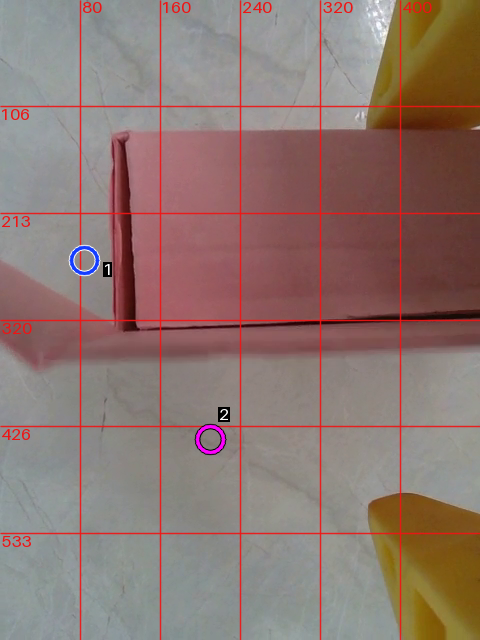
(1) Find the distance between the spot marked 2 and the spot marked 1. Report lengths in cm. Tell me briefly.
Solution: About 10.4 centimeters, straight-line.
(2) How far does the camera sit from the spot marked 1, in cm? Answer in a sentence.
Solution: It's about 17.9 centimeters away.
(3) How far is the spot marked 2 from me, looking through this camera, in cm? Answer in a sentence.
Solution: That's 19.3 centimeters.
